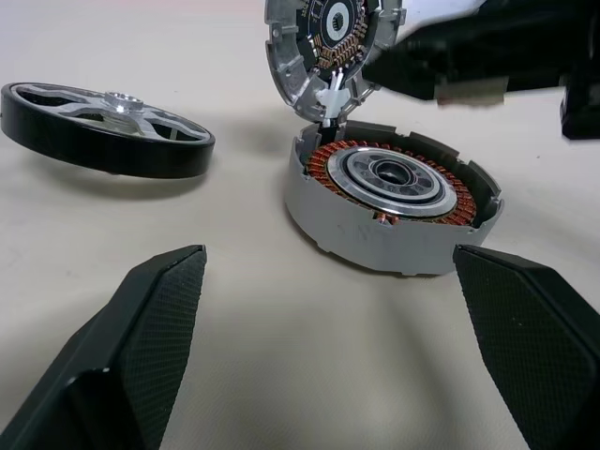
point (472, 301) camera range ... 94 millimeters
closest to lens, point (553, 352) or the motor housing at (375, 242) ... point (553, 352)
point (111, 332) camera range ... 59 millimeters
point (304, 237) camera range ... 159 millimeters
